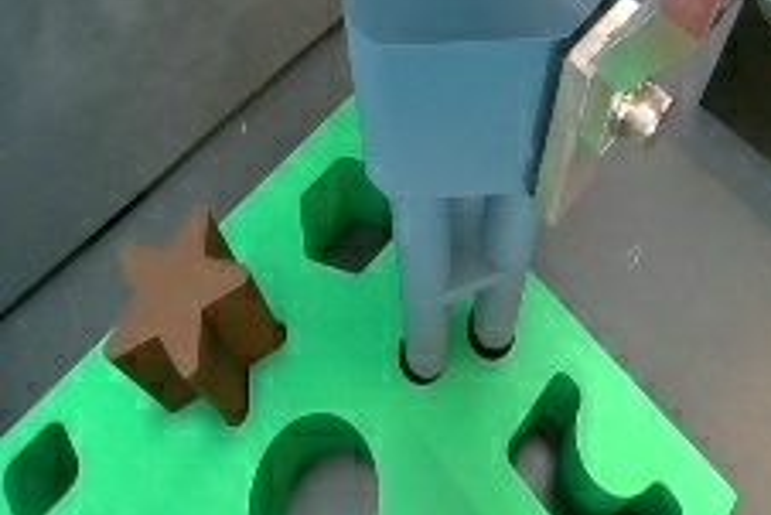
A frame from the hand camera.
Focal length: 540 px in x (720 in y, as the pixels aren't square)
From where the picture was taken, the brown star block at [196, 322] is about 0.193m away.
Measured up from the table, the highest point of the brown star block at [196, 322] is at 0.099m.
